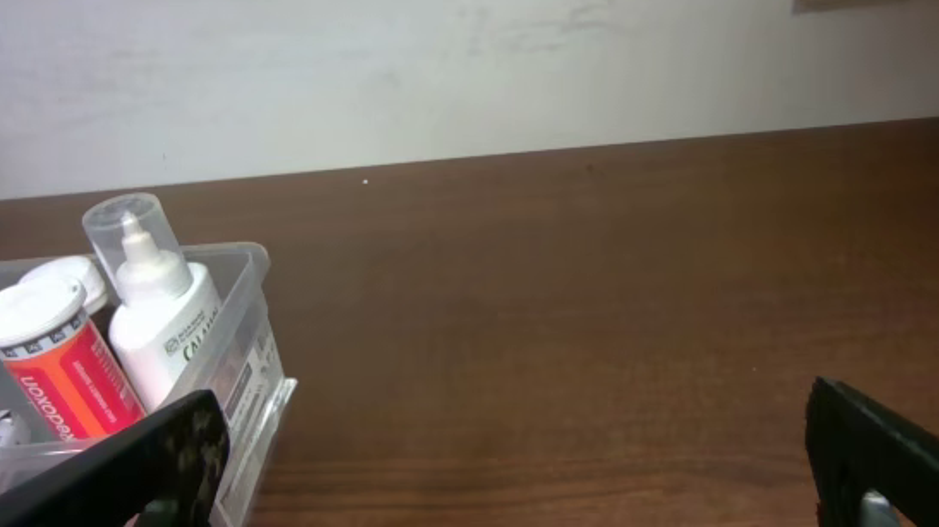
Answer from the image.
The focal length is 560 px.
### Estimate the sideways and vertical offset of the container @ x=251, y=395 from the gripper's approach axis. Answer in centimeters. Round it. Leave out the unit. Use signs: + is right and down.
(-12, 12)

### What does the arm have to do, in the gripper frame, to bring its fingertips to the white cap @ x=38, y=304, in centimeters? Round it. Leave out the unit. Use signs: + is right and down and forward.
(-16, 4, 9)

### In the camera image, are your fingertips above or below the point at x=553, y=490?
above

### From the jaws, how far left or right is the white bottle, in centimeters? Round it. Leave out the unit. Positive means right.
-15

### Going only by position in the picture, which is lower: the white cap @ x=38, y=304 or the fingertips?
the fingertips

